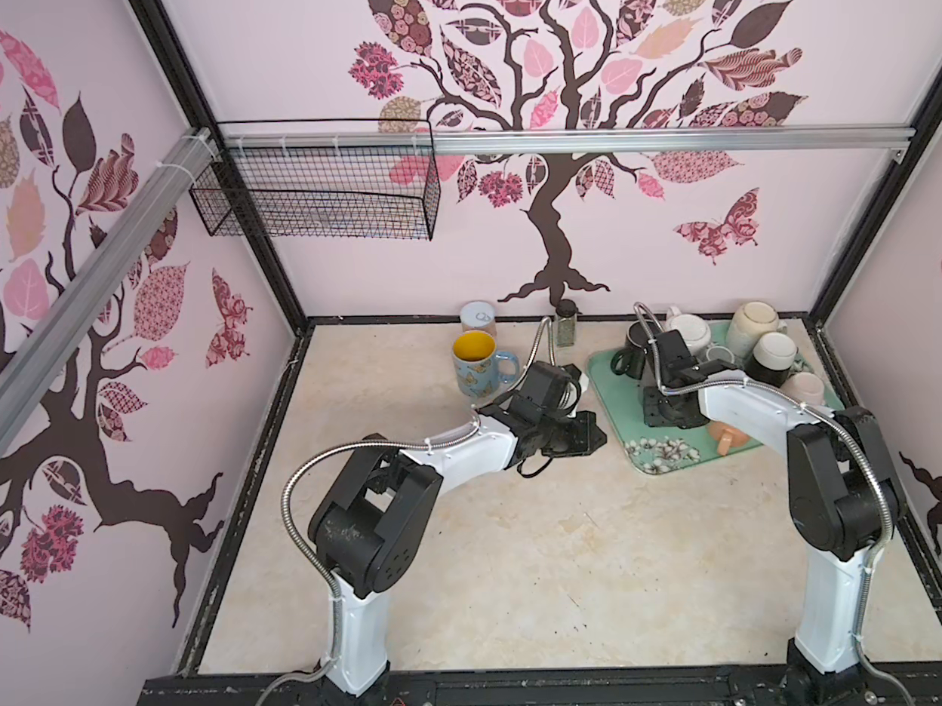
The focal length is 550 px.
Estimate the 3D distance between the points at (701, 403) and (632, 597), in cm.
34.5
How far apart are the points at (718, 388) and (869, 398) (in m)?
0.648
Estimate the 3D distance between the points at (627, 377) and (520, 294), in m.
0.312
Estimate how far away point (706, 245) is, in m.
1.164
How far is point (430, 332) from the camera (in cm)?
119.9
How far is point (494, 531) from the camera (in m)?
0.921
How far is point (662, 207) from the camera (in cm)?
108.4
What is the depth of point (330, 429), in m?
1.053
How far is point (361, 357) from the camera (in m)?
1.163
